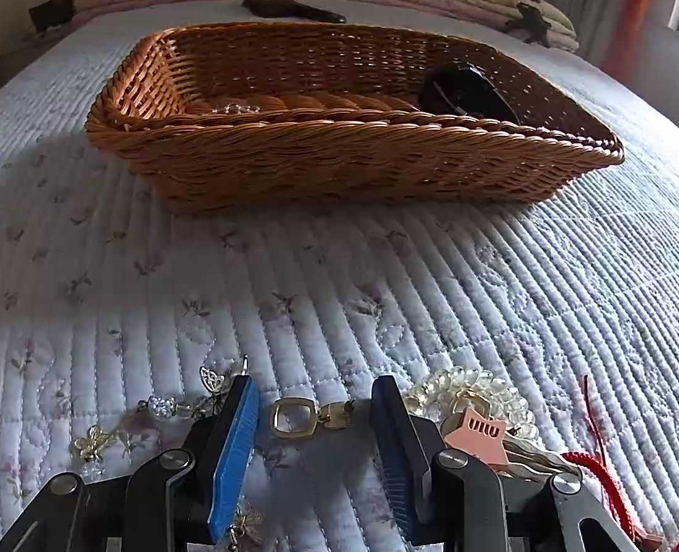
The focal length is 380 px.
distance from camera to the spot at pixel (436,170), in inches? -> 6.8 inches
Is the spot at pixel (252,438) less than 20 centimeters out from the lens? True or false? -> true
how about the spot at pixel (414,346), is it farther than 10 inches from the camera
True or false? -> false
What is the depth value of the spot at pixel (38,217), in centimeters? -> 16.2 centimeters
